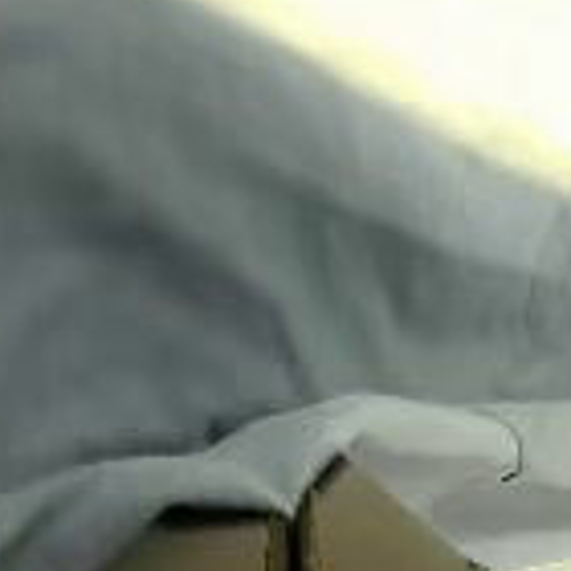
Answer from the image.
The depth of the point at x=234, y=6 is 287 mm.
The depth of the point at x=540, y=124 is 403 mm.
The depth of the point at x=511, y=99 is 387 mm.
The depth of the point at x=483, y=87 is 373 mm.
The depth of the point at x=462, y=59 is 362 mm.
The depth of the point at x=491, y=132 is 381 mm.
